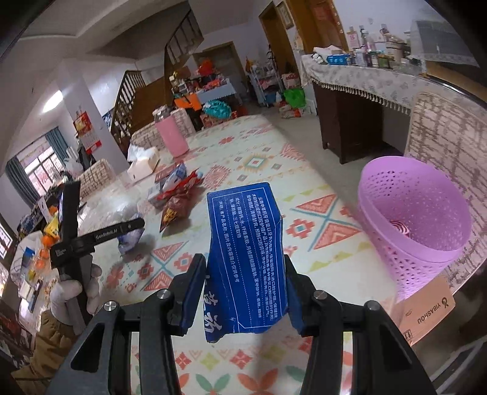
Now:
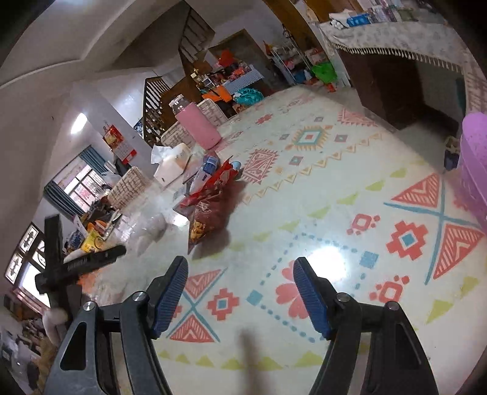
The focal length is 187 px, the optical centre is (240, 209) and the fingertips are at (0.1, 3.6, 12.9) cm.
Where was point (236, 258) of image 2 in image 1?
[195, 235]
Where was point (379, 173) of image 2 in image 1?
[293, 191]
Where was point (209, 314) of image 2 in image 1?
[175, 269]
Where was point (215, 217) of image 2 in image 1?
[183, 208]
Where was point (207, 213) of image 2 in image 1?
[178, 205]
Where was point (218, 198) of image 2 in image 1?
[185, 196]
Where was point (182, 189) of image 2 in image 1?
[156, 186]
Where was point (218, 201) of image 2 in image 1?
[185, 198]
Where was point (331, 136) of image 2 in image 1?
[270, 164]
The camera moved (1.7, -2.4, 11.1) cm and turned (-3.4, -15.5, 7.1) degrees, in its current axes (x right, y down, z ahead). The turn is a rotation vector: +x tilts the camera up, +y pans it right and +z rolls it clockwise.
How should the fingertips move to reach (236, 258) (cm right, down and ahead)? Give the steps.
Match in image 1: (195, 235)
Lens distortion: small
Corrected for the turn = (195, 235) rotated by (3.4, 15.5, -7.1) degrees = (249, 225)
Shift in y = 225 - 258 = -33 px
Pixels from centre = 225 - 209 = 16 px
Depth = (focal length × move down - pixels from centre × move ahead) / shift = (187 × (-2.4) - 16 × 11.1) / (-33) = (-448.8 - 177.6) / (-33) = -626.4 / (-33) = 19.0 cm
Right of the camera = (x - centre x) × depth / focal length = (236 - 240) × 19.0 / 187 = -0.4 cm
Down from the camera = (y - centre y) × depth / focal length = (258 - 209) × 19.0 / 187 = 5.0 cm
From the fingertips = (right, down, depth) - fingertips = (-0.4, 5.0, 19.0) - (0.1, 3.6, 12.9) = (-0.5, 1.4, 6.1) cm
Would closing now pinch that exact spot? no
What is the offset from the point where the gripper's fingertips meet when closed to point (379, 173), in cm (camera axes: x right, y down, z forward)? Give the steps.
Match in image 1: (293, 191)
Lens distortion: too large to triangulate
Depth ≈ 14.3 cm
Right of the camera ≈ 13.6 cm
Down from the camera ≈ -3.5 cm
From the fingertips = (right, down, depth) - fingertips = (13.6, -3.5, 14.3) - (0.1, 3.6, 12.9) = (13.5, -7.1, 1.4) cm
Would closing now pinch that exact spot? no
